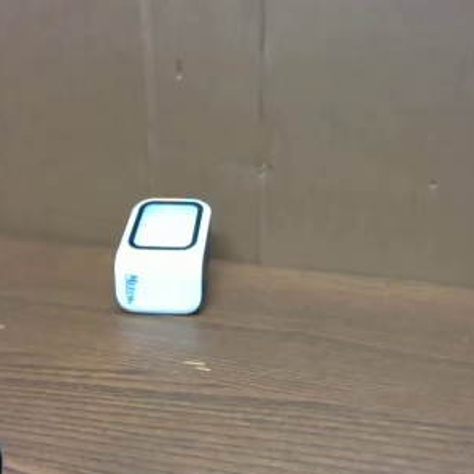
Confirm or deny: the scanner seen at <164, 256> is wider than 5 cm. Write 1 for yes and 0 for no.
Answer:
1
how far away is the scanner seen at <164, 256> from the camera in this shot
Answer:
approximately 52.3 cm
